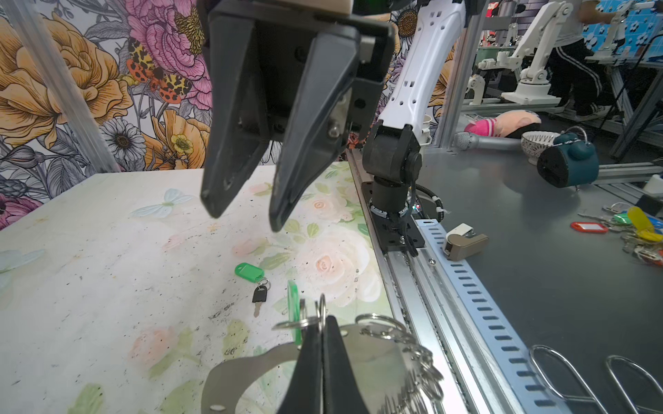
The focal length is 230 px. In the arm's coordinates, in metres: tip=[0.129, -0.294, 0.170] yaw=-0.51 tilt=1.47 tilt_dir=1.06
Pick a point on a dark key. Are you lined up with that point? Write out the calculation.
Dark key: pixel (259, 294)
Going straight down, the gripper lands: below the image
Gap right in the image ≈ -0.090 m
Gap up in the image ≈ 0.147 m
Image right, in the arm's axes = (cos(yaw), sin(yaw)) = (cos(-0.51), sin(-0.51)) = (0.873, -0.488)
Image up, in the arm's axes = (-sin(yaw), cos(yaw)) = (0.488, 0.873)
Move = gap right · image right + gap up · image up = -0.090 · (0.873, -0.488) + 0.147 · (0.488, 0.873) = (-0.007, 0.172) m
New position = tip + move = (0.129, -0.294) + (-0.007, 0.172) = (0.122, -0.122) m
Length of the move = √((-0.007)² + 0.172²) = 0.172 m
Lined up (within 0.02 m)? 0.172 ≥ 0.02, so no
